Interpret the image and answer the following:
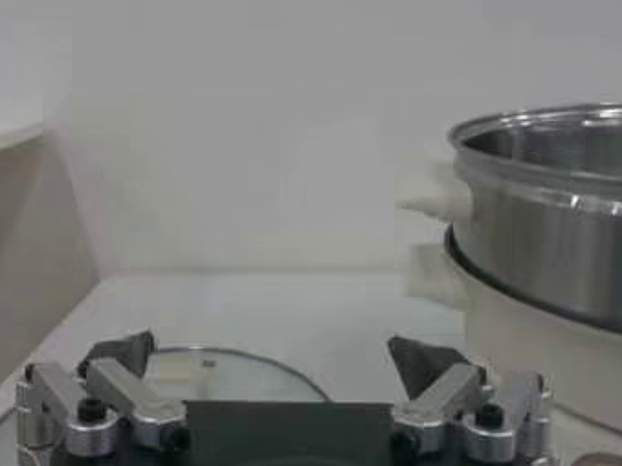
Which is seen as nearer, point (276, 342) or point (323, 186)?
point (276, 342)

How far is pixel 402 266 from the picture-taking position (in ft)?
2.506

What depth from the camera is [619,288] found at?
0.967 feet

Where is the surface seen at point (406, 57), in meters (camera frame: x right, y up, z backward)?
(0.108, 0.201, -0.696)

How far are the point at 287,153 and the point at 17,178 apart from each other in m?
0.361

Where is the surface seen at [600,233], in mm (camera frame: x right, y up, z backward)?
(133, 0, -292)

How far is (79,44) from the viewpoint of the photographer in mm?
709

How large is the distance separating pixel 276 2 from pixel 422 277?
41.8 cm

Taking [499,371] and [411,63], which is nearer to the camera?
[499,371]

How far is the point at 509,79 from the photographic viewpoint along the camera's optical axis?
0.697 meters

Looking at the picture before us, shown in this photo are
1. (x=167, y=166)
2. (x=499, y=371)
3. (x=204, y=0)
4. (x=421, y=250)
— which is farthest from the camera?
(x=167, y=166)

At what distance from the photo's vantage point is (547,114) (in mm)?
489

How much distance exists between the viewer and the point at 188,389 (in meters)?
0.528

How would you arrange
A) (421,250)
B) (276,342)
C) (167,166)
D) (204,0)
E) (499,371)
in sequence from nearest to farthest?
(499,371), (421,250), (276,342), (204,0), (167,166)

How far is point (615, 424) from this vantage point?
12.65 inches

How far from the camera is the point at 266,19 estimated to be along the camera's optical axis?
0.691 m

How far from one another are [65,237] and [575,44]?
66.4 cm

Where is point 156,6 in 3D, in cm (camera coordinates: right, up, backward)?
(-18.4, 27.1, -69.2)

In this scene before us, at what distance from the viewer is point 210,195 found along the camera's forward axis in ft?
2.481

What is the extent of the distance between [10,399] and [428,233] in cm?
49.4

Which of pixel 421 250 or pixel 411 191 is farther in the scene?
pixel 421 250

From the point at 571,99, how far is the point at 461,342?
308 mm

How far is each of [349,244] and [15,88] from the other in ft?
1.539
